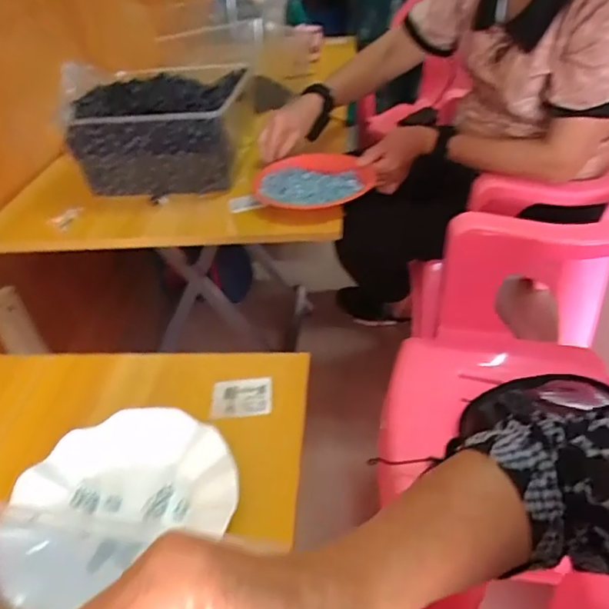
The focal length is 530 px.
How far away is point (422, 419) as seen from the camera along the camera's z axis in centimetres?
76.0

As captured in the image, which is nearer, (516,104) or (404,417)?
(404,417)

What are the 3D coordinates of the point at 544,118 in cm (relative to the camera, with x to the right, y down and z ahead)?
(38.6, -29.9, 85.3)

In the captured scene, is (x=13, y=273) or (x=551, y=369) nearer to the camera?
(x=551, y=369)

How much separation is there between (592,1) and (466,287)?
0.417 metres

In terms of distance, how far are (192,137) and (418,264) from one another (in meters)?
0.482

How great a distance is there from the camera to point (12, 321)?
937 millimetres

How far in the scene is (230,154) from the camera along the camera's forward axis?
883mm

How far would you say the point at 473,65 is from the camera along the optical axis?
982mm

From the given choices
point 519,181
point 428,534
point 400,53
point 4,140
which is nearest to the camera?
point 428,534

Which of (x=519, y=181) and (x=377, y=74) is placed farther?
(x=377, y=74)

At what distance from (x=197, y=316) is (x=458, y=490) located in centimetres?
87.6

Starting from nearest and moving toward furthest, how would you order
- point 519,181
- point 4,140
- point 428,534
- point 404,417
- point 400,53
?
1. point 428,534
2. point 404,417
3. point 519,181
4. point 4,140
5. point 400,53

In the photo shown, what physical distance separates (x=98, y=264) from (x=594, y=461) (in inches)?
37.63

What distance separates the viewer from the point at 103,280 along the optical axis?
1.068 metres

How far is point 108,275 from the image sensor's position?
1062mm

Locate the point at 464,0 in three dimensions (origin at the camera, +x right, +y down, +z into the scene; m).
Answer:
(0.311, -0.592, 1.033)

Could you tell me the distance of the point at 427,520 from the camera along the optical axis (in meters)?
0.244

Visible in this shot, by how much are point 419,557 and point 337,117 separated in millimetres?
992

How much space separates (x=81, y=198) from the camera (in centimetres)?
92.4

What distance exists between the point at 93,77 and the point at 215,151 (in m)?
0.472

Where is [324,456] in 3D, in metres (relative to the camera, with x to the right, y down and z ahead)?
(0.039, 0.289, 1.010)

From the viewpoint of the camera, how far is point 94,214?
0.891 meters
